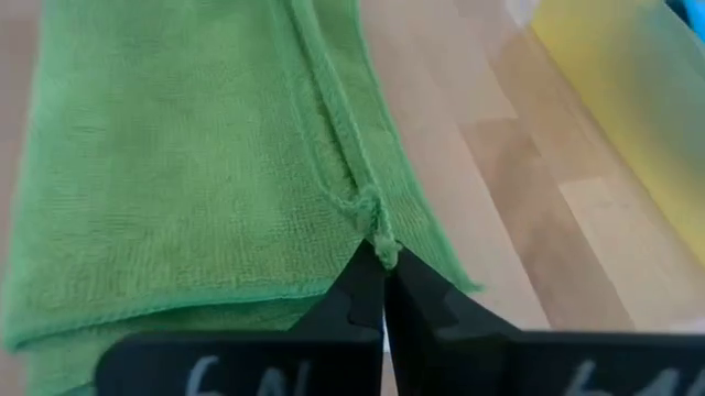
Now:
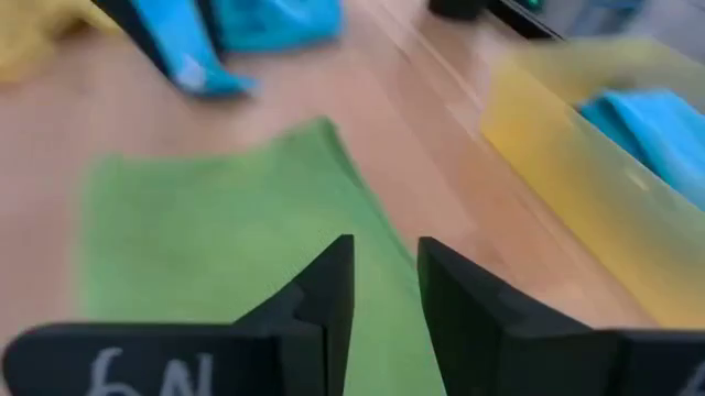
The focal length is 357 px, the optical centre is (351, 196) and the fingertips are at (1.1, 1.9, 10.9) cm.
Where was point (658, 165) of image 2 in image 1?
out of view
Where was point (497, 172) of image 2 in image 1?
[542, 68]
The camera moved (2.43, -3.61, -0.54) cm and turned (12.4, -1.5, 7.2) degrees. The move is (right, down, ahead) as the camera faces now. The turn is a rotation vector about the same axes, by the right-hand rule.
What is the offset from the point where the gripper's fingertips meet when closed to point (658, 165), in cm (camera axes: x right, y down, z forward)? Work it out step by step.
Match in image 1: out of view, so can't triangulate
Depth ≈ 24.8 cm
Right of the camera ≈ 21.7 cm
Down from the camera ≈ -2.2 cm
Offset = (right, down, depth) - fingertips = (21.7, -2.2, 24.8) - (1.1, 1.9, 10.9) = (20.6, -4.1, 13.9) cm
Between the fingers? no
